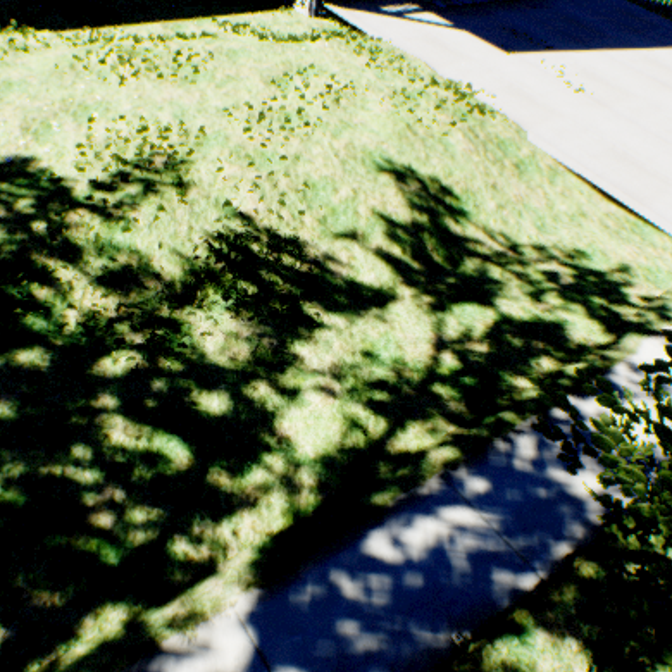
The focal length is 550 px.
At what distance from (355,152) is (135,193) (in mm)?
3329

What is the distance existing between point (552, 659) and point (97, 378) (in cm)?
455

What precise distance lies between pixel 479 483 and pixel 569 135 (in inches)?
319

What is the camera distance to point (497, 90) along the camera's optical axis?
1163cm

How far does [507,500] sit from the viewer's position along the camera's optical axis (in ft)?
16.6

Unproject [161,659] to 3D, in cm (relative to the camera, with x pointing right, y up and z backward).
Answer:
(-122, -225, -362)

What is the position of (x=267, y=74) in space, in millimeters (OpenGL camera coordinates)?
(-1230, 4538, -9763)

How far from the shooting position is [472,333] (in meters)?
6.84

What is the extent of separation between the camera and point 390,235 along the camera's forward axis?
24.9 feet

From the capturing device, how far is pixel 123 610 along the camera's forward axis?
387 centimetres

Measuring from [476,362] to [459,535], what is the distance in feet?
7.48

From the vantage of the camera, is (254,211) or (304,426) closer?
(304,426)

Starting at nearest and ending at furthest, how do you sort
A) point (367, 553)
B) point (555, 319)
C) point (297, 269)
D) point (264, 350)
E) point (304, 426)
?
point (367, 553) < point (304, 426) < point (264, 350) < point (297, 269) < point (555, 319)

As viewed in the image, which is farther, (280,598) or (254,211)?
(254,211)

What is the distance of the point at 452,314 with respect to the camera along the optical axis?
23.1ft

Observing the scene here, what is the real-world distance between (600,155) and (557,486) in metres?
7.38

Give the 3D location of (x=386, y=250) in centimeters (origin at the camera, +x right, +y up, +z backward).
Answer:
(63, 111, -743)

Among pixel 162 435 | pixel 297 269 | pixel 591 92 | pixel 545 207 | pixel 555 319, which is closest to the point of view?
pixel 162 435

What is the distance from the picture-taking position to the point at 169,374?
18.0 ft

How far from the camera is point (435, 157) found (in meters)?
8.80

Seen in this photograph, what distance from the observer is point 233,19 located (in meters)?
12.7

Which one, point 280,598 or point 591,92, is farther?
point 591,92

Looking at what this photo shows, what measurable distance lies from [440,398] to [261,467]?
2107 mm
